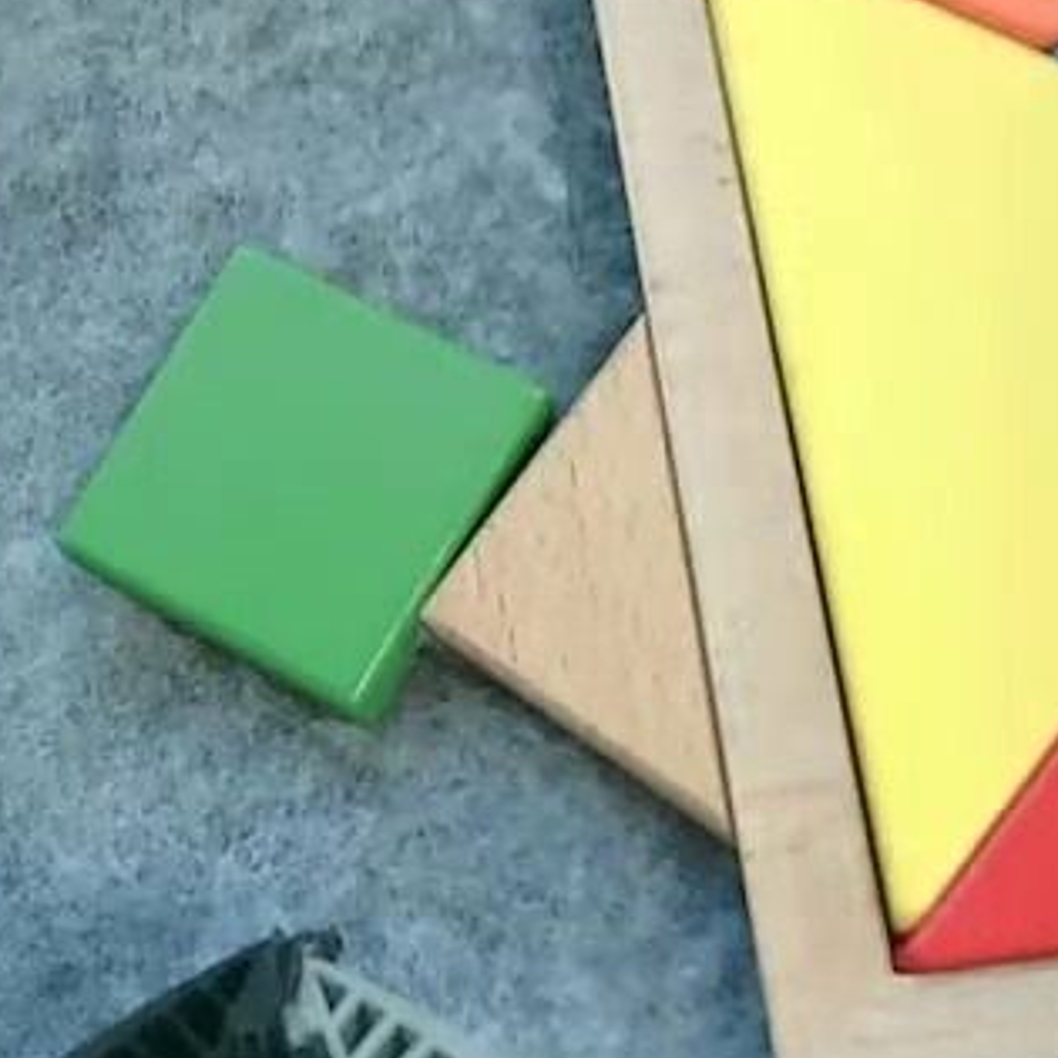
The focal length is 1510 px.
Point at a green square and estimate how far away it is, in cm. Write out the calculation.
Position in the image: (317, 451)
Opposite edges: (213, 637), (391, 320)
Span in the image = sqrt((391 - 213)**2 + (637 - 320)**2) = 364 px
Real span ~ 3.5 cm
Depth = focal length * real span / span in the image = 1510 * 3.5 / 364 = 14.5 cm
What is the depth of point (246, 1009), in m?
0.120
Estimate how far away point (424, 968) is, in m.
0.145
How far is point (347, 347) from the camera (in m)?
0.146
